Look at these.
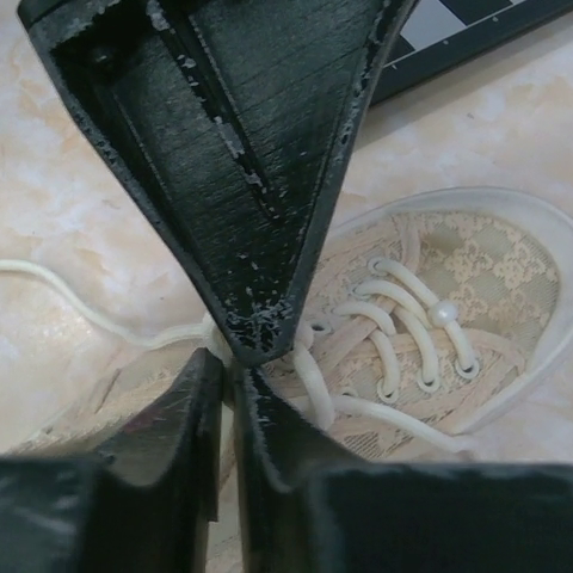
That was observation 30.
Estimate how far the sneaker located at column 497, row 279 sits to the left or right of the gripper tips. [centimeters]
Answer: 10.3 cm to the right
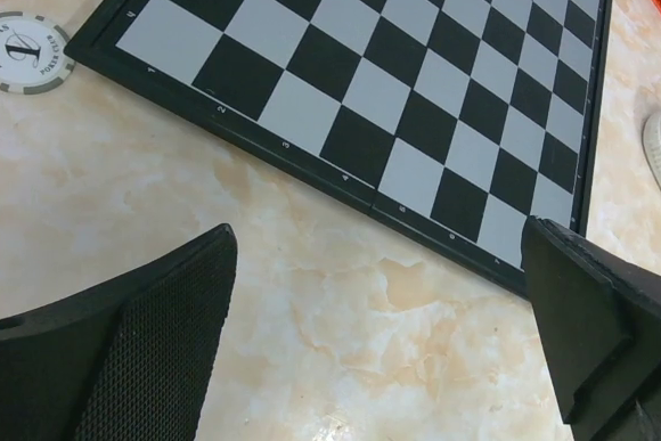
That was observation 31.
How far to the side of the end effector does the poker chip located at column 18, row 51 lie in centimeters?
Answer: 16.4 cm to the left
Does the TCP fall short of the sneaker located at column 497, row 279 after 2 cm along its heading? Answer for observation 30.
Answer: yes
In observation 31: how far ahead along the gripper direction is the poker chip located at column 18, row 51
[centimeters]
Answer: ~9.8 cm
